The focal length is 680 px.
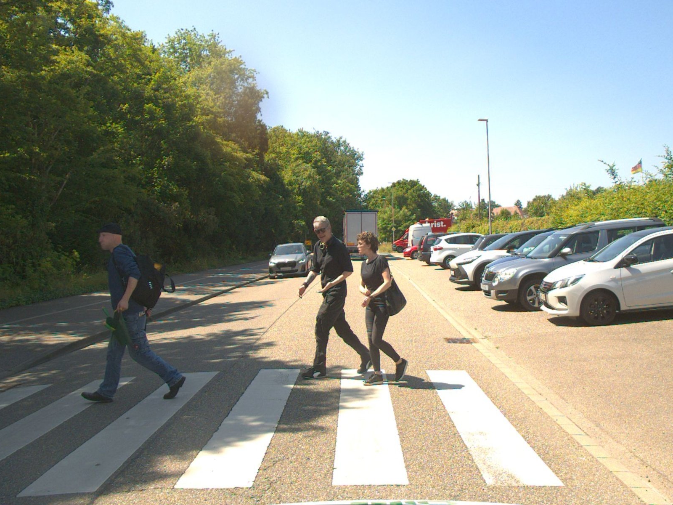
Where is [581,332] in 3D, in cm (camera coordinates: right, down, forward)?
(383, 119, 1046)

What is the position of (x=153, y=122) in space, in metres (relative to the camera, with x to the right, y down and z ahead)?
(-9.78, -6.63, 36.73)

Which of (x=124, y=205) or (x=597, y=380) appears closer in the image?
(x=597, y=380)

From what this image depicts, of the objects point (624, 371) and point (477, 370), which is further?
point (477, 370)

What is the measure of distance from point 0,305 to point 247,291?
816cm

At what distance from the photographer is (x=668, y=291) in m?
11.1

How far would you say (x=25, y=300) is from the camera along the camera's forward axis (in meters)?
18.8

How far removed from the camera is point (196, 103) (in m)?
47.1

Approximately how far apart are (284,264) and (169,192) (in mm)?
8461

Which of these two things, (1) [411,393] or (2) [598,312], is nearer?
(1) [411,393]

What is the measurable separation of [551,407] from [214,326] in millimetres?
8247

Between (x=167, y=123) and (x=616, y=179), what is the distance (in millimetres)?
23840

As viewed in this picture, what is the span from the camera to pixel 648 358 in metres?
8.16

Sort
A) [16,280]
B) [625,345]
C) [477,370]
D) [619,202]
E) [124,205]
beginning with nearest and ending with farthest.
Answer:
[477,370]
[625,345]
[16,280]
[619,202]
[124,205]

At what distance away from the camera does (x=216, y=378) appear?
7.89 m

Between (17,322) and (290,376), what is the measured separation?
30.5ft

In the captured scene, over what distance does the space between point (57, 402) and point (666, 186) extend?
60.8 feet

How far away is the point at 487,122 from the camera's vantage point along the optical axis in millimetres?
42247

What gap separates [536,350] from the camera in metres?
9.40

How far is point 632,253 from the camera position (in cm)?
1130

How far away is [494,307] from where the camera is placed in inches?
592

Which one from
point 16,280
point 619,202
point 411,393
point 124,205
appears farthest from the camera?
point 124,205

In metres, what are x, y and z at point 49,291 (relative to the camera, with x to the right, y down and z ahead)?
(-8.47, 1.09, 20.46)
